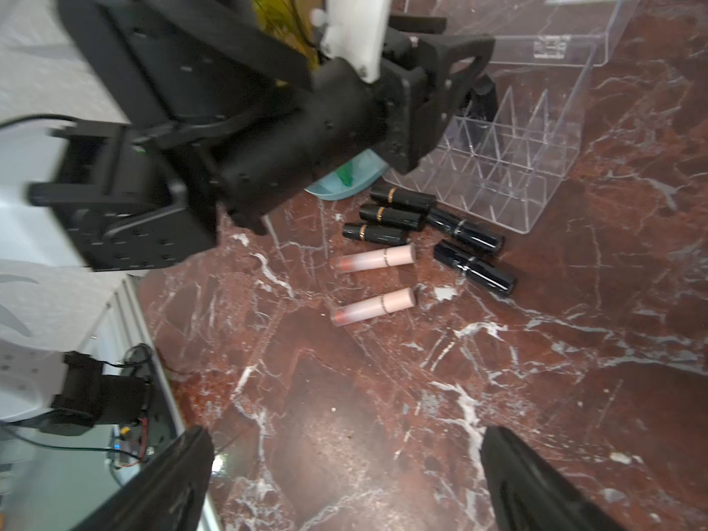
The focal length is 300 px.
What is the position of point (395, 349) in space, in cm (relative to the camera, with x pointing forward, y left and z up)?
(29.8, -4.1, -7.8)

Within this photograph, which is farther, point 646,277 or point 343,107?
point 646,277

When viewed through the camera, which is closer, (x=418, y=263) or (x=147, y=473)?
(x=147, y=473)

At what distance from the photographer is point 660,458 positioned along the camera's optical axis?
19.2 centimetres

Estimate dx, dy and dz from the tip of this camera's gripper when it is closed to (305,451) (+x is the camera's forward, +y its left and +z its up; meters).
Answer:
(0.212, 0.048, -0.129)

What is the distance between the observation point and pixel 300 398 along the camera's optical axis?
1.091 ft

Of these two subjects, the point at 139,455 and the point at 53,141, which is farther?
the point at 139,455

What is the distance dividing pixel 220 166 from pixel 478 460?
0.27 meters

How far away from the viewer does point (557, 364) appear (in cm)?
23.2

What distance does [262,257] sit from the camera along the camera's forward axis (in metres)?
0.45

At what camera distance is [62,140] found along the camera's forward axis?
6.49 inches

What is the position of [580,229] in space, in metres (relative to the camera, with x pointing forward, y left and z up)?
(0.256, -0.189, 0.028)

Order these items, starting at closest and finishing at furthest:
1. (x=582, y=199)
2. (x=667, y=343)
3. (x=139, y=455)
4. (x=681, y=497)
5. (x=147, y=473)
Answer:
(x=147, y=473)
(x=681, y=497)
(x=667, y=343)
(x=582, y=199)
(x=139, y=455)

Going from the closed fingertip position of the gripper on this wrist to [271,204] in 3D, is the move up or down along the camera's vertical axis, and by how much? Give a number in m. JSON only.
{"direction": "up", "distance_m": 0.087}

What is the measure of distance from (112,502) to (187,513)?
1.00 inches

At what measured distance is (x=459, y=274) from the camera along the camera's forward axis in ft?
0.96

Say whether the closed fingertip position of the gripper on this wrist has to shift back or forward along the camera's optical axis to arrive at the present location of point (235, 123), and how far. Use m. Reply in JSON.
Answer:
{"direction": "forward", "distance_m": 0.051}

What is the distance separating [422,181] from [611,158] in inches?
6.53

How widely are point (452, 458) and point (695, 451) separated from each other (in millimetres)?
145

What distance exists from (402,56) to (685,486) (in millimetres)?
292

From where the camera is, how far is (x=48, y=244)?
0.530 ft

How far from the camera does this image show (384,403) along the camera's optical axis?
0.937ft

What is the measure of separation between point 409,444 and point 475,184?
0.800 ft

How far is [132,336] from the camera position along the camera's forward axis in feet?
1.83

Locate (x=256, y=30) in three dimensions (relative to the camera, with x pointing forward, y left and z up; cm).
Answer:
(12.7, 4.2, 9.3)

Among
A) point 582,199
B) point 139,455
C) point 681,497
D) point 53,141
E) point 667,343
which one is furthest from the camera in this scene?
point 139,455

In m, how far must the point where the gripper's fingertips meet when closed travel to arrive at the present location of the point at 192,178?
0.15
